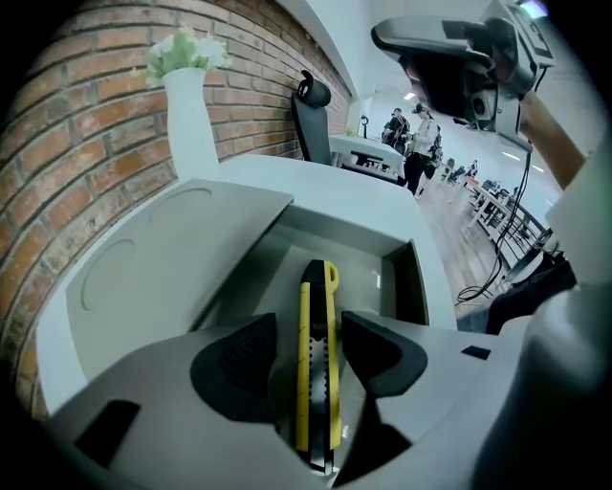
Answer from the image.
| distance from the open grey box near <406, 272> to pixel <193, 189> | 272 mm |
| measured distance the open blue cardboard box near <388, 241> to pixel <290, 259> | no open blue cardboard box visible |
